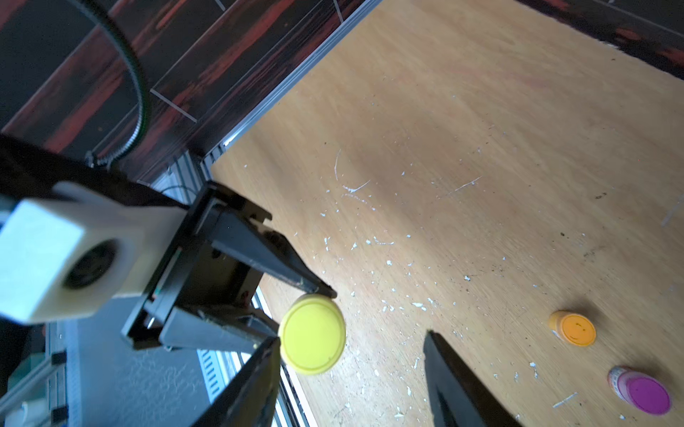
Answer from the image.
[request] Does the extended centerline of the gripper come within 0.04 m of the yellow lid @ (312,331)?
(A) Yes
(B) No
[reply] A
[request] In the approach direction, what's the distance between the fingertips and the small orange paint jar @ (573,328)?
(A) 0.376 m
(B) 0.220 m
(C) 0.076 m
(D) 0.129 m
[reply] D
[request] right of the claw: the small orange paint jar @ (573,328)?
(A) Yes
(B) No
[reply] A
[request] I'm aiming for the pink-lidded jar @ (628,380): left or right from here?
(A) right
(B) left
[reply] A
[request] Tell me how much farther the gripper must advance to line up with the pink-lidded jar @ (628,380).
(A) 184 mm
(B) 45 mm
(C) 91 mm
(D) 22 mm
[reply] C
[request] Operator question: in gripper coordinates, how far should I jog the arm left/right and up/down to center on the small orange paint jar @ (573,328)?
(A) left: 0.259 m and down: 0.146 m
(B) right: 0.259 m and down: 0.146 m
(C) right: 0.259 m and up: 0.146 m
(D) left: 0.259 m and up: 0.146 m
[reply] B
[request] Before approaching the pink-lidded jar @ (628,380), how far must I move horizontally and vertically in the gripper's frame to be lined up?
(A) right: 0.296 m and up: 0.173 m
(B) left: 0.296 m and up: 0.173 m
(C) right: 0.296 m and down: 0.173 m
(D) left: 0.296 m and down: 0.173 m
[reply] C
